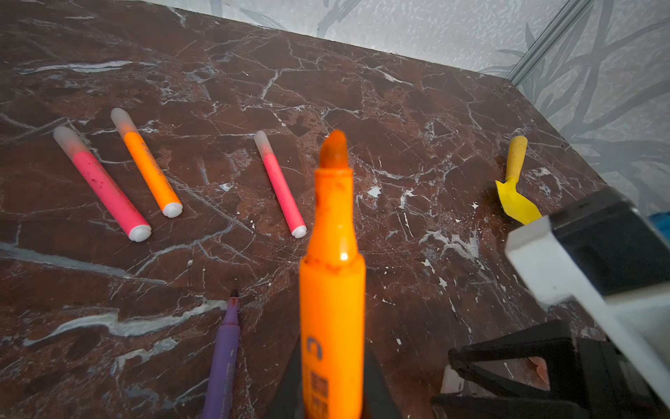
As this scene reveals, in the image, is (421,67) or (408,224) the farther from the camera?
(421,67)

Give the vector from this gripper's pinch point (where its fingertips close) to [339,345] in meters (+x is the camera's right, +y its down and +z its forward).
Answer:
(0.002, -0.024, -0.045)

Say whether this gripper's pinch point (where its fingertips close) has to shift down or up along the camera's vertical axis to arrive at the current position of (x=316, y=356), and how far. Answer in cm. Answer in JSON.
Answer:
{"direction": "up", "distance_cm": 2.2}

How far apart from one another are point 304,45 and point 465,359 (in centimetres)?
51.2

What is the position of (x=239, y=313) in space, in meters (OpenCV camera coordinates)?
(-0.076, 0.079, 0.189)

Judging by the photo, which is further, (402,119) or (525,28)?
(525,28)

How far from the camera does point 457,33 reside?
58.2 centimetres

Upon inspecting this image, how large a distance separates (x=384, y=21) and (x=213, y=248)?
1.875 feet

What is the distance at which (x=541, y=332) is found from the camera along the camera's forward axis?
152 millimetres

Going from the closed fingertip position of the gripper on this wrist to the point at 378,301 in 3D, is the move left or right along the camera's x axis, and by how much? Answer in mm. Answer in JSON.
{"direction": "right", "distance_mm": 43}

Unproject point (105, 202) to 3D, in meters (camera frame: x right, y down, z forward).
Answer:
(-0.189, -0.004, 0.194)

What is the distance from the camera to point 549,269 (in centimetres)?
10.0

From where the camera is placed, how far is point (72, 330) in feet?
0.516

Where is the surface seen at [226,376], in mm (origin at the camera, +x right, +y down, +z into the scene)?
(-72, 105, 157)

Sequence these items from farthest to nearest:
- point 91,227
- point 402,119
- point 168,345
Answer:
1. point 402,119
2. point 91,227
3. point 168,345

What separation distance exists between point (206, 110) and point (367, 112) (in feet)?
0.781

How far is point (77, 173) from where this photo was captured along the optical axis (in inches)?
8.30

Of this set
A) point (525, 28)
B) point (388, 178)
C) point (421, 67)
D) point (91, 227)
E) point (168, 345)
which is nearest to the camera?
point (168, 345)

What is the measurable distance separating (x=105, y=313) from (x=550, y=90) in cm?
96.7

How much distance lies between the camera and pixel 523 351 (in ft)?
0.501

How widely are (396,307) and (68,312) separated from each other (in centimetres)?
25.3

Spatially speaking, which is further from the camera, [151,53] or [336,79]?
[336,79]

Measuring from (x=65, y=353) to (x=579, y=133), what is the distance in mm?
942

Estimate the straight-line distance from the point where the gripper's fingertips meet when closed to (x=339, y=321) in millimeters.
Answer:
55

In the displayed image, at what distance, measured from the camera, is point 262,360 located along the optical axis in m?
0.177

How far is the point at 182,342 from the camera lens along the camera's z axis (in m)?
0.169

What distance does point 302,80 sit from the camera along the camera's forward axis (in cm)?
38.6
